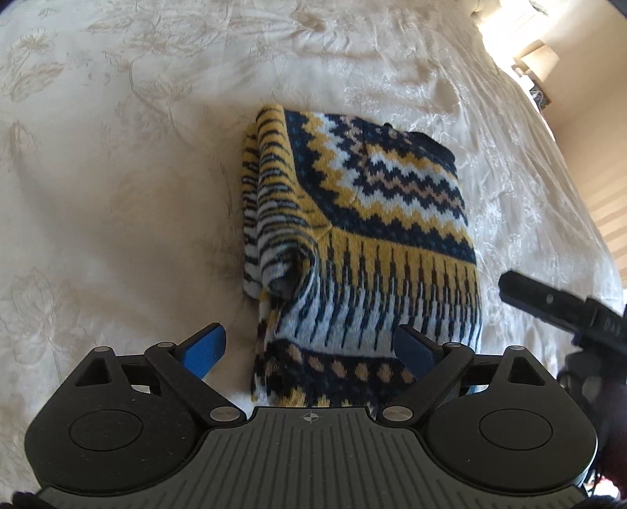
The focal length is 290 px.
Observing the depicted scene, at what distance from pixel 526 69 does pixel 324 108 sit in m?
1.991

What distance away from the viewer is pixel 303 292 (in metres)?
0.166

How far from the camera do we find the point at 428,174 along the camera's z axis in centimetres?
25.1

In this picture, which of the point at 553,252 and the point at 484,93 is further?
the point at 484,93

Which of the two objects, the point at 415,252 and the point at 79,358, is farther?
the point at 415,252

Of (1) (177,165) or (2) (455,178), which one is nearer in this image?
(1) (177,165)

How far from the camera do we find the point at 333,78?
0.984 feet

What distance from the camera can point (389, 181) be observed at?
0.755 ft

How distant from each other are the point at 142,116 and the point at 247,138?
91mm

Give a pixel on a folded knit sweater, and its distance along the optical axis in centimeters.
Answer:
(372, 204), 21.4 centimeters

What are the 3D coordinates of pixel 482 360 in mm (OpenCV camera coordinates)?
(58, 33, 82)

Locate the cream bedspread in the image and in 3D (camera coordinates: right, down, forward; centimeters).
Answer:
[118, 196], at (-13.0, -4.5, 16.3)

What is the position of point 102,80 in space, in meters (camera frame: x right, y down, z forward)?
(-0.184, -0.160, 0.170)

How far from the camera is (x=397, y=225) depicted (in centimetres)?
21.4

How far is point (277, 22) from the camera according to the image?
0.992 feet

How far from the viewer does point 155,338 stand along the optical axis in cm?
15.8

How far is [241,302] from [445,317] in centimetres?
14.9

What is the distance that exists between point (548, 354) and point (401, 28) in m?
0.779

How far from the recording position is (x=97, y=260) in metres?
0.150
